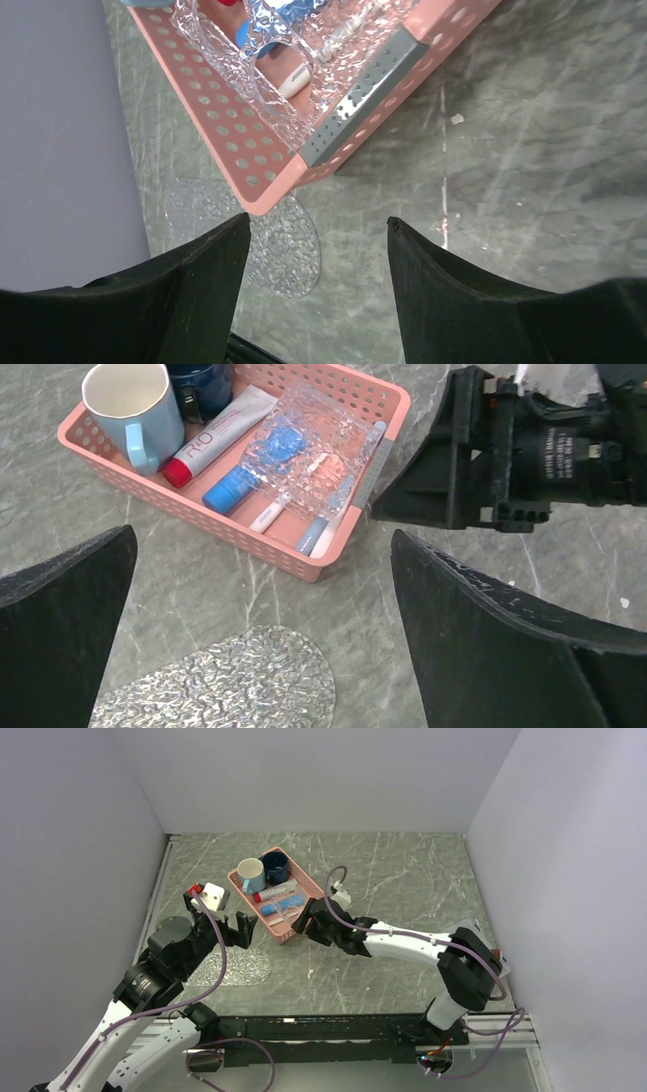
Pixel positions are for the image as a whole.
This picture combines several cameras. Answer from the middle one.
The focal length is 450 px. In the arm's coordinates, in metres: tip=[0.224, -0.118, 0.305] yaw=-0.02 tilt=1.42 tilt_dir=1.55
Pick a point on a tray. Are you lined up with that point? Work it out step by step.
Tray: at (236, 695)
Where the gripper would land if it went straight down: (272, 671)
Gap right in the image ~ -0.032 m
Gap up in the image ~ -0.020 m
Image right, in the arm's axes = (cos(yaw), sin(yaw)) = (cos(-0.02), sin(-0.02)) = (1.000, -0.020)
Image up, in the arm's axes = (-sin(yaw), cos(yaw)) = (0.020, 1.000)
Move = gap right * image right + gap up * image up = -0.032 * (1.000, -0.020) + (-0.020) * (0.020, 1.000) = (-0.032, -0.019) m
New position = tip + move = (0.224, -0.118) + (-0.032, -0.019) = (0.192, -0.137) m
Distance to move = sqrt((-0.032)**2 + (-0.019)**2) = 0.037 m
Lined up (within 0.02 m)? 0.037 >= 0.02, so no
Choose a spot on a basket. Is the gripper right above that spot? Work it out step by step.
Basket: at (308, 370)
Where the gripper would land if it went straight down: (272, 671)
Gap right in the image ~ 0.035 m
Gap up in the image ~ 0.296 m
Image right, in the arm's axes = (cos(yaw), sin(yaw)) = (cos(-0.02), sin(-0.02)) = (1.000, -0.020)
Image up, in the arm's axes = (-sin(yaw), cos(yaw)) = (0.020, 1.000)
Move = gap right * image right + gap up * image up = 0.035 * (1.000, -0.020) + 0.296 * (0.020, 1.000) = (0.041, 0.295) m
New position = tip + move = (0.224, -0.118) + (0.041, 0.295) = (0.265, 0.177) m
Distance to move = sqrt(0.041**2 + 0.295**2) = 0.298 m
Lined up (within 0.02 m)? 0.298 >= 0.02, so no
